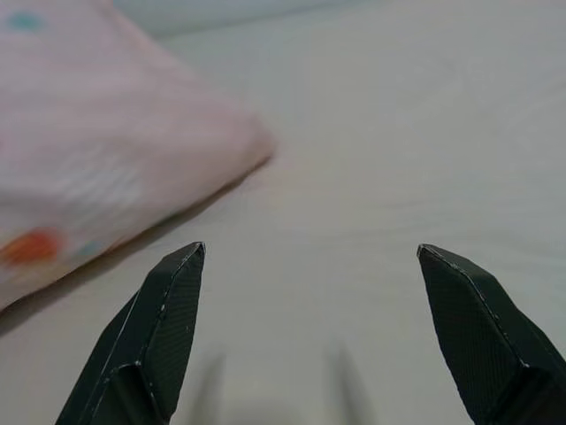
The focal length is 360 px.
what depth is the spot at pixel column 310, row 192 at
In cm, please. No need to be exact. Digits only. 36
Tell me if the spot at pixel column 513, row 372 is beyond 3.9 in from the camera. no
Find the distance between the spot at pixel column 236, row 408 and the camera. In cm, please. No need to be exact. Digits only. 21
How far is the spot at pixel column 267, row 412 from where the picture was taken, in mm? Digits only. 208
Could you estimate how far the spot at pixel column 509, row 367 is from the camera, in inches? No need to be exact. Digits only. 3
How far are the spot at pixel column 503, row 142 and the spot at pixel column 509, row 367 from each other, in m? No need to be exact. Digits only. 0.37
